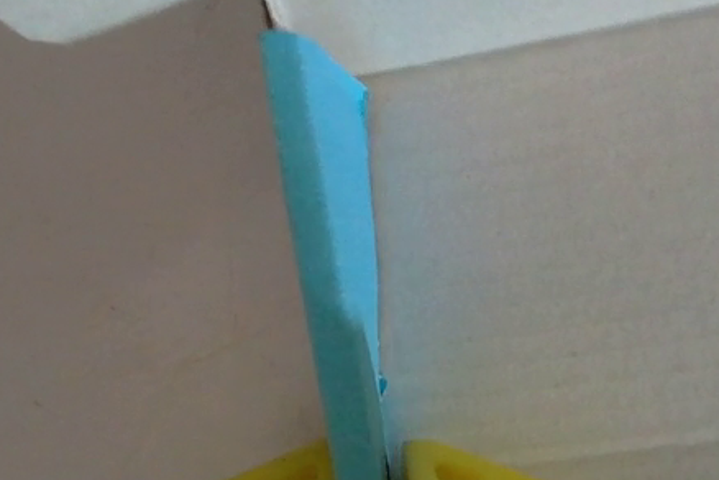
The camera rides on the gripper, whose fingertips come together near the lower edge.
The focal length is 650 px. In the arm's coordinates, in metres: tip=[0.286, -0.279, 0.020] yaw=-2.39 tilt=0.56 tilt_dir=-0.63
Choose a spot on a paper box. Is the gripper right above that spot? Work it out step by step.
Paper box: pixel (330, 286)
Where the gripper would land: (382, 474)
Error right in the picture ≈ -0.002 m
Error up in the picture ≈ 0.027 m
Picture right, in the arm's axes = (cos(yaw), sin(yaw)) = (cos(-2.39), sin(-2.39)) = (-0.731, -0.683)
Picture up, in the arm's axes = (-sin(yaw), cos(yaw)) = (0.683, -0.731)
Move = error right × picture right + error up × picture up = -0.002 × (-0.731, -0.683) + 0.027 × (0.683, -0.731) = (0.020, -0.018) m
Target = tip + move = (0.286, -0.279) + (0.020, -0.018) = (0.306, -0.297) m
Distance to move = √(0.020² + (-0.018)²) = 0.027 m
Lined up (within 0.02 m)? 0.027 ≥ 0.02, so no
